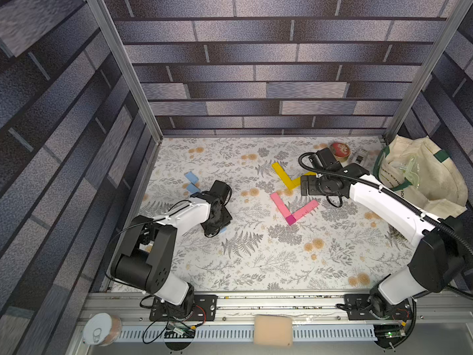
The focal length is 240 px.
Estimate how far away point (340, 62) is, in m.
0.979
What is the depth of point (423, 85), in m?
1.008
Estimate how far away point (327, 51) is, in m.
0.942
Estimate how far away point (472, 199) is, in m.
0.768
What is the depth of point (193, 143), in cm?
121.0
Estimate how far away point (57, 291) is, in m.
0.659
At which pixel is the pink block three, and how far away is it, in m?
(283, 208), 0.971 m
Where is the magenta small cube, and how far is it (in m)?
(291, 219), 0.942 m
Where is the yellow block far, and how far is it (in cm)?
(279, 169), 109.7 cm
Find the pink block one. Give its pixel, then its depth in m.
(310, 206), 0.980 m
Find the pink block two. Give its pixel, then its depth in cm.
(300, 213), 96.1 cm
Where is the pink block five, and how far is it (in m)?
(277, 200), 1.004 m
